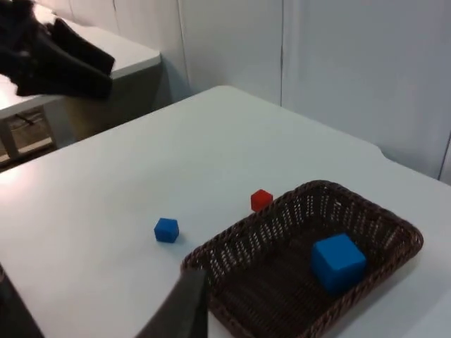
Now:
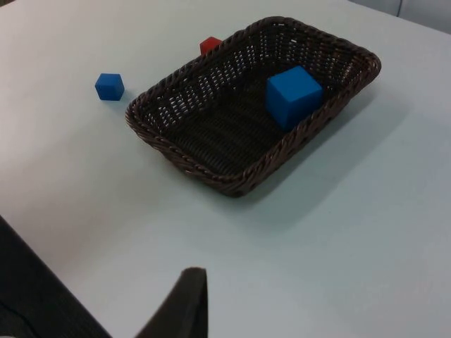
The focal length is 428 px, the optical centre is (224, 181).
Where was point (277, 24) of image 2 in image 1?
[323, 187]
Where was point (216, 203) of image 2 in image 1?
out of view
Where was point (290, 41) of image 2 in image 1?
[335, 203]
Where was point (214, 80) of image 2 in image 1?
[263, 235]
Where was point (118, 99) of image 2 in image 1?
[173, 241]
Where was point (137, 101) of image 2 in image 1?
[192, 255]
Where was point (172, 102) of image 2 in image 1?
[223, 255]
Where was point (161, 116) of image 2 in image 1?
[212, 268]
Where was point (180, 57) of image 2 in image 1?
[231, 204]
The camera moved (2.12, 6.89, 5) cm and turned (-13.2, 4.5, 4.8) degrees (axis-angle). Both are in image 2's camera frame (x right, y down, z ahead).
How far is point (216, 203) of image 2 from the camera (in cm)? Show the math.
Same point in image 1: out of view, so can't triangulate
Depth ≈ 49.1 cm
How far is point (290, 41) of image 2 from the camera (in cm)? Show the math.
Same point in image 1: (335, 203)
Lens distortion: small
With the camera's turn undone = (335, 203) rotated by (13.2, -4.5, -4.8) degrees = (299, 96)
Disparity in y = 96 − 41 = 55 px
Pixels from centre = 96 − 181 = -85 px
Depth = (focal length × move down − pixels from centre × move ahead) ÷ disparity = (428 × 6.89 − (-85) × 5) ÷ 55 = (2948.92 − (-425)) ÷ 55 = 3373.92 ÷ 55 = 61.3 cm
